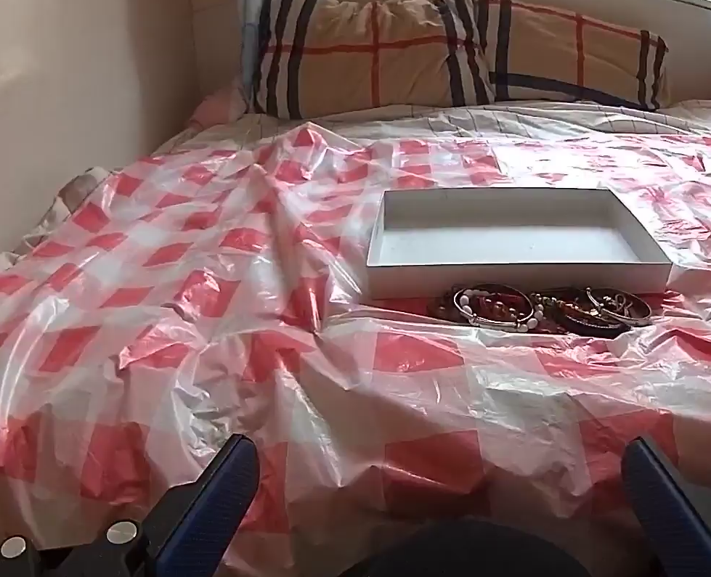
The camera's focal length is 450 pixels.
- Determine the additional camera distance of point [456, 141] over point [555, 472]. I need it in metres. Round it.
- 0.65 m
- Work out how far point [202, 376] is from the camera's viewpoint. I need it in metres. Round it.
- 0.32 m
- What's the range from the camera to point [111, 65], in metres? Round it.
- 0.89 m
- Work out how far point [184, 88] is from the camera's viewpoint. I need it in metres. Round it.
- 1.25 m
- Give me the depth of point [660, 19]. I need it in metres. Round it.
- 0.99 m
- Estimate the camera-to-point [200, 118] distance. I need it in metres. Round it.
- 1.13 m
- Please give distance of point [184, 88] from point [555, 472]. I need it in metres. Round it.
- 1.44 m
